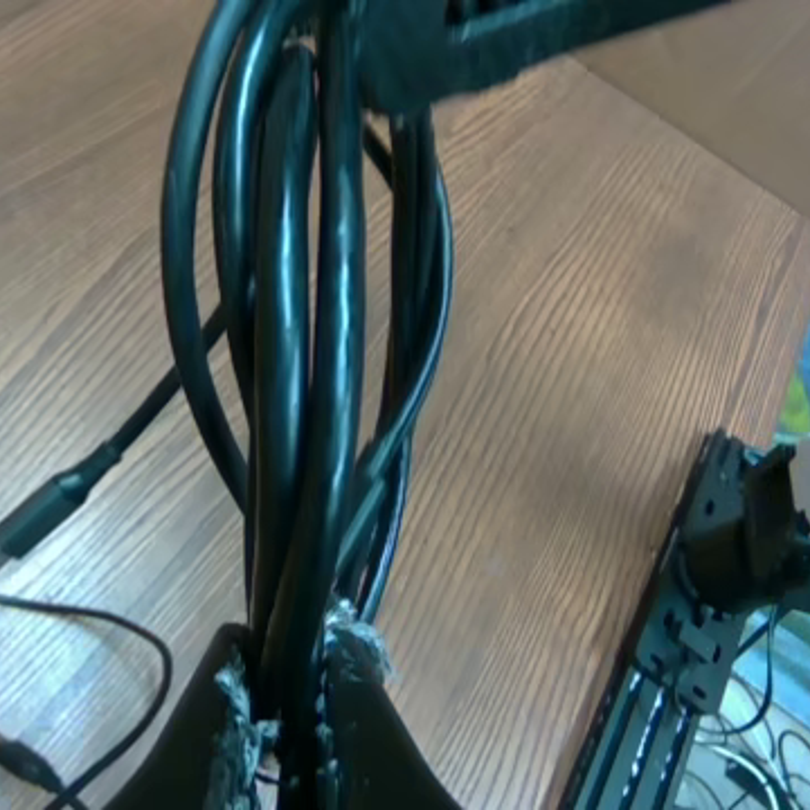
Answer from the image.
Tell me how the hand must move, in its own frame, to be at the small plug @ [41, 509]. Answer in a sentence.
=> The fingertips will meet the small plug @ [41, 509] after a gripper-frame move of 163 mm left, 188 mm down and 312 mm forward.
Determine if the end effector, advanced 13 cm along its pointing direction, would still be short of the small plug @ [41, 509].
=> Yes.
